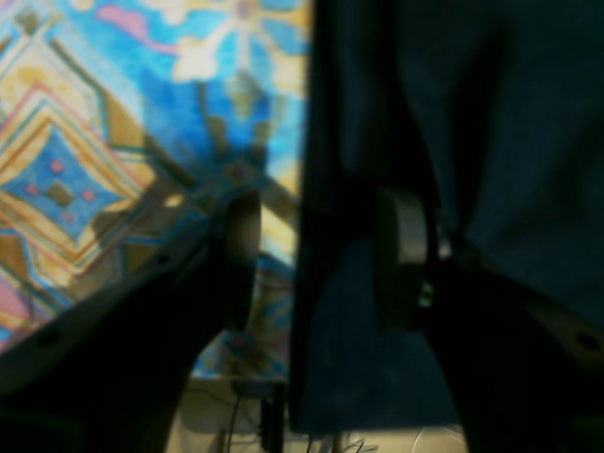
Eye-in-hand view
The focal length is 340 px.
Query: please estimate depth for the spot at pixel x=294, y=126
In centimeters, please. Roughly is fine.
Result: 12 centimeters
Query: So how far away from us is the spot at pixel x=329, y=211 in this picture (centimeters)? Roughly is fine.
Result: 13 centimeters
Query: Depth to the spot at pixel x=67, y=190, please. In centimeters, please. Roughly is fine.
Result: 13 centimeters
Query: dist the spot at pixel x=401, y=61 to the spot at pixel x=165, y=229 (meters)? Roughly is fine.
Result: 0.10 meters
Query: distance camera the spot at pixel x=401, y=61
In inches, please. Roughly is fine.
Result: 4 inches
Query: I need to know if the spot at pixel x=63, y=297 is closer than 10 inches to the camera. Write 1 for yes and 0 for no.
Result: 1
